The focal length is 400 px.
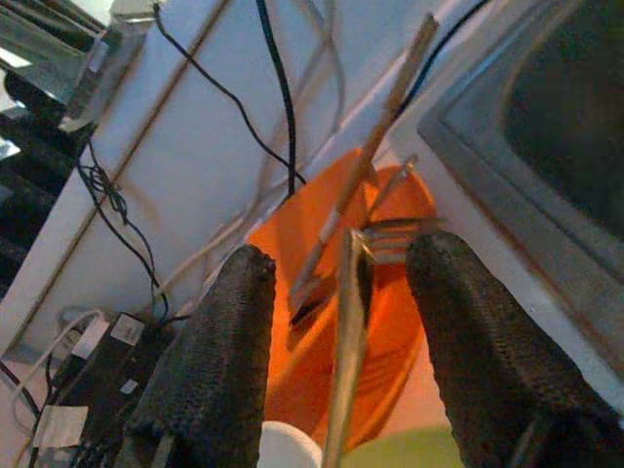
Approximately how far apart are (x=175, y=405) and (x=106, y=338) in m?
0.483

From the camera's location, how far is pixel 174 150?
415 mm

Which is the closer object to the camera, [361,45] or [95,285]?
[361,45]

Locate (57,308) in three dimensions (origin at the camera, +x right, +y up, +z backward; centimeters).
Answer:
(-35.3, -9.4, -54.0)

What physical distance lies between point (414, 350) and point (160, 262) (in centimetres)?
38.6

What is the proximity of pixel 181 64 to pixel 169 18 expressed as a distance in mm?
39

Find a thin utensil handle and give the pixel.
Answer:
(346, 362)

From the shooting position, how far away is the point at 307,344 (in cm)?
20.5

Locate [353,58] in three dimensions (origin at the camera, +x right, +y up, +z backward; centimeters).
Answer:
(3.8, 17.4, -37.4)

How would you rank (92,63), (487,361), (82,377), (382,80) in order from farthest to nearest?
1. (82,377)
2. (382,80)
3. (92,63)
4. (487,361)

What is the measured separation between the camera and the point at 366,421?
19.0cm

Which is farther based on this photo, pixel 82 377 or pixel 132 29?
pixel 82 377

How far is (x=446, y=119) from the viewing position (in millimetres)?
319

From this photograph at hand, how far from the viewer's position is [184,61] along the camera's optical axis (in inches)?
14.20

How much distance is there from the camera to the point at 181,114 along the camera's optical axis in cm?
39.3

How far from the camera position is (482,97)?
29.8 centimetres

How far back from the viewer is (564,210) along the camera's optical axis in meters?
0.189

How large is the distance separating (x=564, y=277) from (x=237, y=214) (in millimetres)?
358
